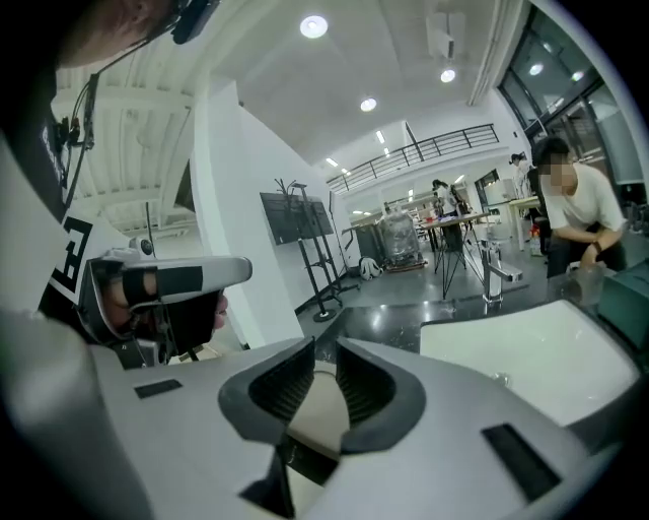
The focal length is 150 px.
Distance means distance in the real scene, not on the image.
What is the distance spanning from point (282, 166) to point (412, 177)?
4.554 meters

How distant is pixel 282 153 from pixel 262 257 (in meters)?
2.372

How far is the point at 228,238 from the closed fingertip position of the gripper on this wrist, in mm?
652

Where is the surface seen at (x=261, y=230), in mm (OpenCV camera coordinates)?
(-322, -161, 742)

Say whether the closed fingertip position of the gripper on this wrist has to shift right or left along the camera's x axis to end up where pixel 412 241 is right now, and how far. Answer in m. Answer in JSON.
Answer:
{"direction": "right", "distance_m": 1.550}

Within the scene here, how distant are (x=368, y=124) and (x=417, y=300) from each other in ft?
21.025

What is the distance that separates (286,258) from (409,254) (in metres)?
2.111

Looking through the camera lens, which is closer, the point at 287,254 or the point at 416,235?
the point at 287,254

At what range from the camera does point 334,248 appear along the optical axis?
2.798 metres

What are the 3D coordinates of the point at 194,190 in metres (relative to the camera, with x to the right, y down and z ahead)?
(-1.340, -0.734, 1.215)

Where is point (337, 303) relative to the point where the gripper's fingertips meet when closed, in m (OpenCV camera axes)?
(0.187, 0.522, 1.958)

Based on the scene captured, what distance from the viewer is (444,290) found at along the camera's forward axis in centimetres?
126.4

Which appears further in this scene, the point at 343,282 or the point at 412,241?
the point at 343,282

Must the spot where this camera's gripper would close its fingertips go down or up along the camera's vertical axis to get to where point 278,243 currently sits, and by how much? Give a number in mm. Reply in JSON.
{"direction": "up", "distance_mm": 258}

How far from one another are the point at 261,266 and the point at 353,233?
255.8cm

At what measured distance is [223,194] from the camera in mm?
593

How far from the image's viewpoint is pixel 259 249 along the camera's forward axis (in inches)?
28.20

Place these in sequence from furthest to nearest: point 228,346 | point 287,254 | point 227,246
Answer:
point 287,254 > point 228,346 > point 227,246

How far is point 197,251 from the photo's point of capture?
9.930 ft

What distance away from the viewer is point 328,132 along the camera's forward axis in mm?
4810

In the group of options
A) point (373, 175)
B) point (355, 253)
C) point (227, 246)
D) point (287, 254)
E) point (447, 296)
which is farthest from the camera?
point (373, 175)

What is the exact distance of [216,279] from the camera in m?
0.099

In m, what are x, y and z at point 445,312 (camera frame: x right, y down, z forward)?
(0.331, 0.138, 0.342)

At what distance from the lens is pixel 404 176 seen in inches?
180.33

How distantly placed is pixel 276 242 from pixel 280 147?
1819 mm

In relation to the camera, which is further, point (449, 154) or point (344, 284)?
point (449, 154)

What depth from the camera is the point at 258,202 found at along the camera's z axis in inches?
29.49
